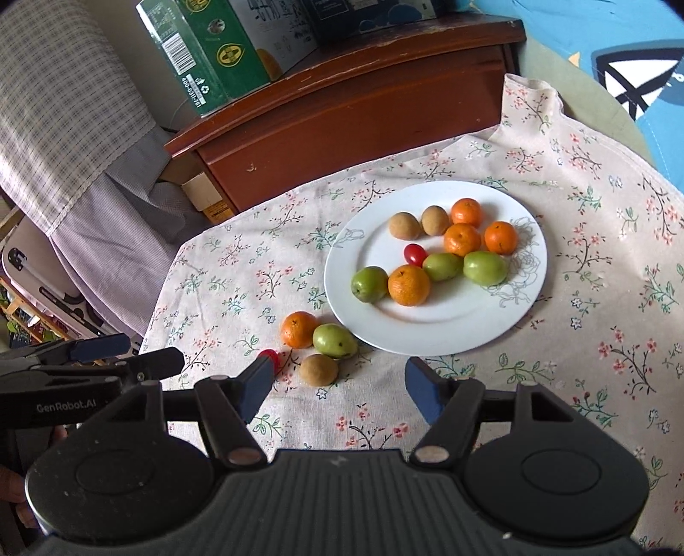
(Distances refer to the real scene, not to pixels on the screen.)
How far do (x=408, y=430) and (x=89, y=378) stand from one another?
7.79 inches

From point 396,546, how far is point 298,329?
9.21 inches

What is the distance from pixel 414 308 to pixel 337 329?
0.064 metres

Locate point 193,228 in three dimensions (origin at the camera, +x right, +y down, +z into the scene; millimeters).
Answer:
(-315, -129, 635)

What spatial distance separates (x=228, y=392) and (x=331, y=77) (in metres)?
0.347

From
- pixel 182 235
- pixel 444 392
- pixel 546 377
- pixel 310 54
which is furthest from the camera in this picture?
pixel 182 235

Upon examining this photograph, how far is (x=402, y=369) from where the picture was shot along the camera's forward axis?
0.749ft

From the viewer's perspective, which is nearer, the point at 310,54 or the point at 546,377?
the point at 546,377

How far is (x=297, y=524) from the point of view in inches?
1.55

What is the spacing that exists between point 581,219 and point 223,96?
425 millimetres

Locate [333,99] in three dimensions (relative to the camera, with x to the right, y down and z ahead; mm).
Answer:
(-5, -229, 339)

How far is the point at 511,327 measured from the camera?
207 mm

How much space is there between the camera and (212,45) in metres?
0.268

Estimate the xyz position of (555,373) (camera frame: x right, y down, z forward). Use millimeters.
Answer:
(151, 59, 176)

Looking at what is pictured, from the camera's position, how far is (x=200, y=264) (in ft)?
1.459

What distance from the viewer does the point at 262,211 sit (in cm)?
45.0

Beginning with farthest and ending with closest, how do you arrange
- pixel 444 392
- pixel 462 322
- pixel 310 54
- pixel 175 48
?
pixel 310 54 > pixel 175 48 > pixel 462 322 > pixel 444 392

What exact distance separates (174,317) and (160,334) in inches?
1.19

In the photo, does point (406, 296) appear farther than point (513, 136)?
No

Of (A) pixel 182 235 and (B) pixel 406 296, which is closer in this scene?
(B) pixel 406 296

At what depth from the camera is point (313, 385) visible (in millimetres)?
239

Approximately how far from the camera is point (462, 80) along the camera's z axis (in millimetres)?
310

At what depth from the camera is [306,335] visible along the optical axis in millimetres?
266
